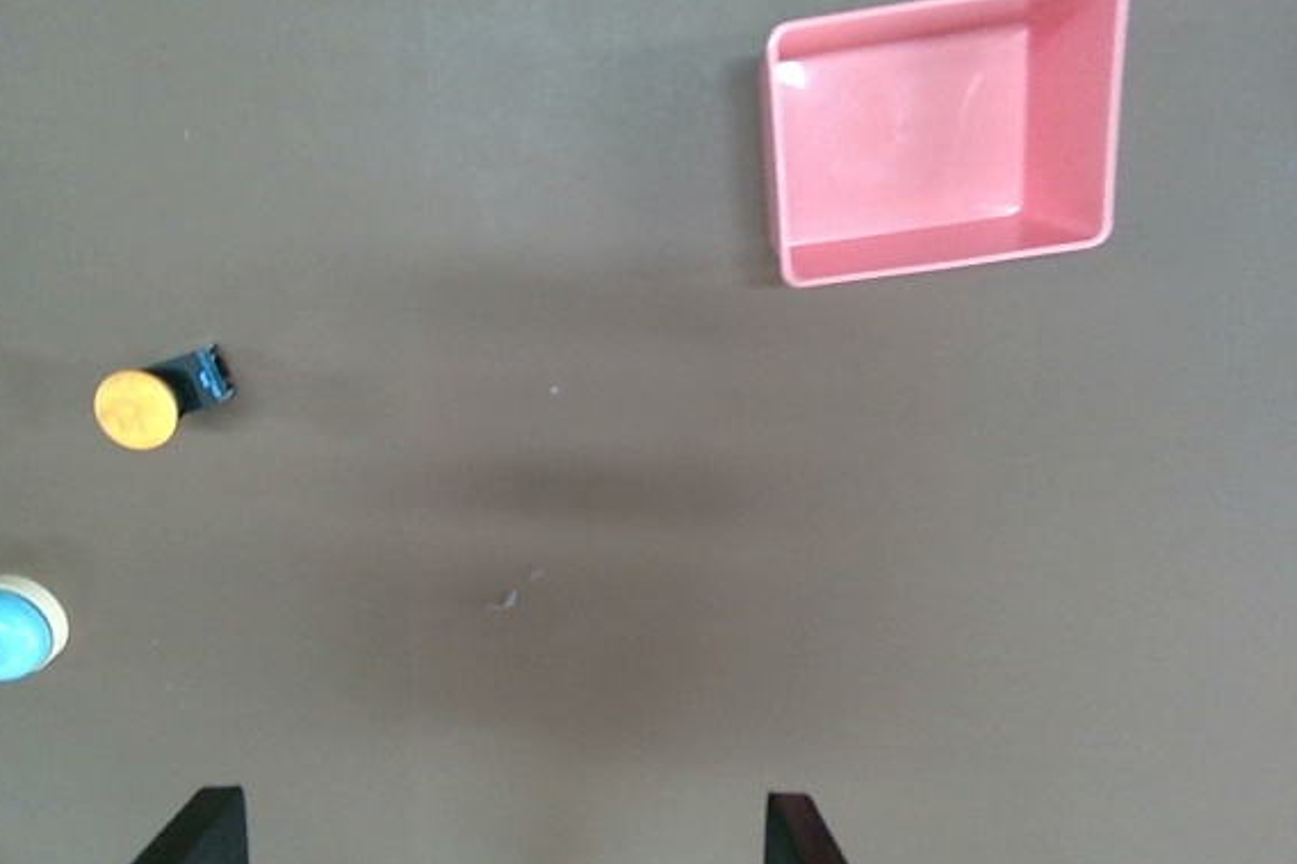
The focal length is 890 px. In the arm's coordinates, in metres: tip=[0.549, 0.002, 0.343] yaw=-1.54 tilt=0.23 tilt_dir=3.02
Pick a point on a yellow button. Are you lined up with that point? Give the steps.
Yellow button: pixel (140, 416)
Spot straight below the gripper: (568, 390)
Error right in the image ≈ -0.205 m
Error up in the image ≈ 0.005 m (as if seen from straight overhead; perspective puts the point's pixel below the landing spot)
Image right, in the arm's axes = (cos(yaw), sin(yaw)) = (cos(-1.54), sin(-1.54)) = (0.031, -1.000)
Image up, in the arm's axes = (-sin(yaw), cos(yaw)) = (1.000, 0.031)
Move = error right * image right + error up * image up = -0.205 * (0.031, -1.000) + 0.005 * (1.000, 0.031) = (-0.001, 0.205) m
New position = tip + move = (0.549, 0.002) + (-0.001, 0.205) = (0.548, 0.207) m
Distance to move = sqrt((-0.001)^2 + 0.205^2) = 0.205 m
Lined up (within 0.02 m)? 0.205 >= 0.02, so no
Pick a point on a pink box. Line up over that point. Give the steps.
Pink box: pixel (944, 131)
Spot straight below the gripper: (568, 390)
Error right in the image ≈ 0.189 m
Error up in the image ≈ 0.133 m
Image right, in the arm's axes = (cos(yaw), sin(yaw)) = (cos(-1.54), sin(-1.54)) = (0.031, -1.000)
Image up, in the arm's axes = (-sin(yaw), cos(yaw)) = (1.000, 0.031)
Move = error right * image right + error up * image up = 0.189 * (0.031, -1.000) + 0.133 * (1.000, 0.031) = (0.139, -0.185) m
New position = tip + move = (0.549, 0.002) + (0.139, -0.185) = (0.688, -0.183) m
Distance to move = sqrt(0.139^2 + (-0.185)^2) = 0.231 m
Lined up before moving (within 0.02 m)? 0.231 >= 0.02, so no
